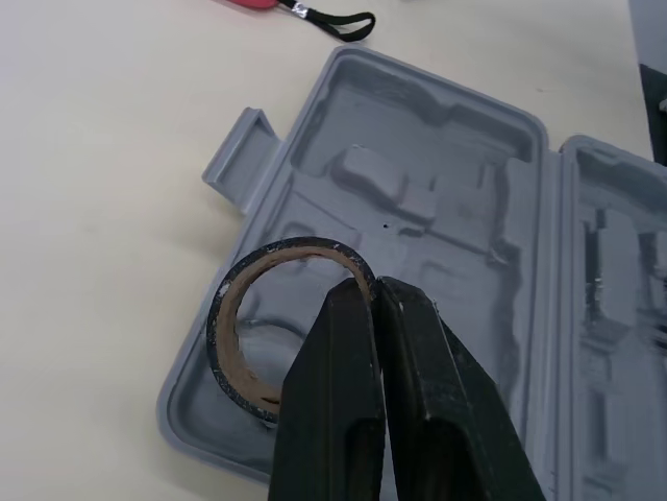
Let me know the depth of the point at 201,278. I need it in m. No need to be exact.

0.16

When you look at this photo, can you tell me which of the two, the tape roll or the point at 279,180, is positioned farther away from the camera that took it?

point at 279,180

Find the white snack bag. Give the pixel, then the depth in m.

Not in frame

How far away does the point at 424,161 sit from the point where this was shot? I need it in m. No need to be exact.

0.20

